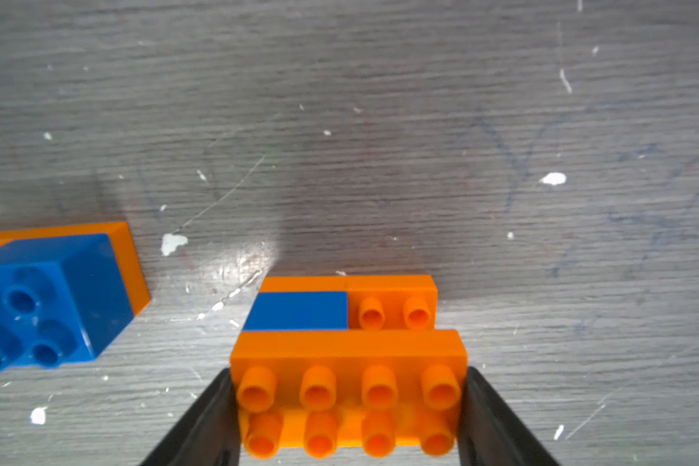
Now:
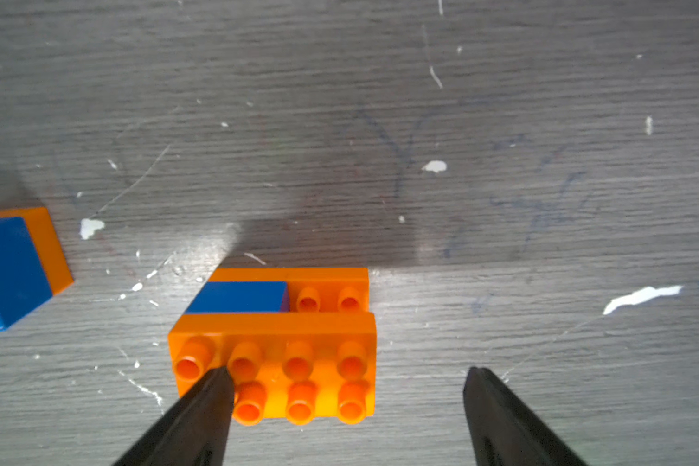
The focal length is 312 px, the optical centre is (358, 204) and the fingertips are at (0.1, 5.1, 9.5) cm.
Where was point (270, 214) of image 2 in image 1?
[368, 230]
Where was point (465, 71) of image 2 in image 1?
[599, 74]
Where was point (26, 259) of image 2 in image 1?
[110, 281]
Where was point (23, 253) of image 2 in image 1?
[108, 273]
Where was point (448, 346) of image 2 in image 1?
[545, 370]
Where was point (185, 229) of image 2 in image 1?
[274, 245]
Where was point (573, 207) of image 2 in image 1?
out of view
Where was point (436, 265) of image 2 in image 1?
[542, 285]
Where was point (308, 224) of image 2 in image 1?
[408, 240]
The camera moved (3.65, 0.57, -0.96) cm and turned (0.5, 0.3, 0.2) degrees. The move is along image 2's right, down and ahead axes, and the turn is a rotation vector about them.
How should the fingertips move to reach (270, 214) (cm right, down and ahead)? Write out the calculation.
Same point in image 1: (368, 230)
Lens distortion: small
Without the rotation = (368, 230) rotated by (-0.5, -0.3, -0.2) degrees = (366, 233)
Disparity in x = 366 - 270 = 96 px
Pixels from centre = 366 - 358 = 8 px
Depth = (focal length × move right - pixels from centre × move ahead) / disparity = (312 × 3.65 - 8 × (-0.96)) / 96 = (1138.8 - (-7.68)) / 96 = 1146.48 / 96 = 11.9 cm
Right of the camera = (x - centre x) × depth / focal length = (270 - 358) × 11.9 / 312 = -3.4 cm
Down from the camera = (y - centre y) × depth / focal length = (214 - 204) × 11.9 / 312 = 0.4 cm
Offset = (right, down, depth) - fingertips = (-3.4, 0.4, 11.9) - (0.1, 5.1, 9.5) = (-3.5, -4.7, 2.4) cm
Would closing now pinch that exact spot? no
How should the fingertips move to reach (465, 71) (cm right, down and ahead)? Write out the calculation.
Same point in image 1: (599, 74)
Lens distortion: small
Without the rotation = (599, 74) rotated by (-0.5, -0.3, -0.2) degrees = (595, 77)
Disparity in x = 595 - 465 = 130 px
Pixels from centre = 595 - 358 = 237 px
Depth = (focal length × move right - pixels from centre × move ahead) / disparity = (312 × 3.65 - 237 × (-0.96)) / 130 = (1138.8 - (-227.52)) / 130 = 1366.32 / 130 = 10.5 cm
Right of the camera ≈ 3.6 cm
Down from the camera ≈ -4.2 cm
Offset = (right, down, depth) - fingertips = (3.6, -4.2, 10.5) - (0.1, 5.1, 9.5) = (3.5, -9.3, 1.0) cm
Would closing now pinch that exact spot? no
